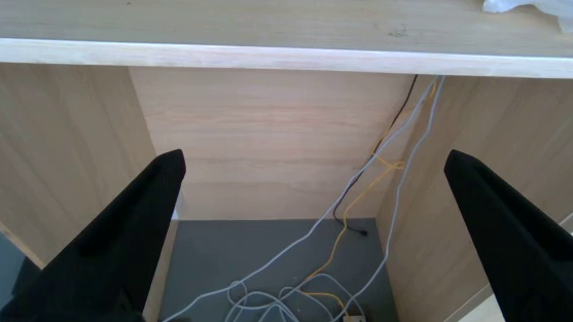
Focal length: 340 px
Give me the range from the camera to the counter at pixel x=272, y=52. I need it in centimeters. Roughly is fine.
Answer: 27 centimeters
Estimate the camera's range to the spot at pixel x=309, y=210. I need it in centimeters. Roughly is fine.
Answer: 120 centimeters
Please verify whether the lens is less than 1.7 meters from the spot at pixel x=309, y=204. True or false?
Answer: true
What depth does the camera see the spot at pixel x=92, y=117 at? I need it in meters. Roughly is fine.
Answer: 0.65 meters
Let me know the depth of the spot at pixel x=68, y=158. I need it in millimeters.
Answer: 582 millimeters
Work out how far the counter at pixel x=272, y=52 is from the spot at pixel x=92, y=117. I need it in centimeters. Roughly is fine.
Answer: 52 centimeters
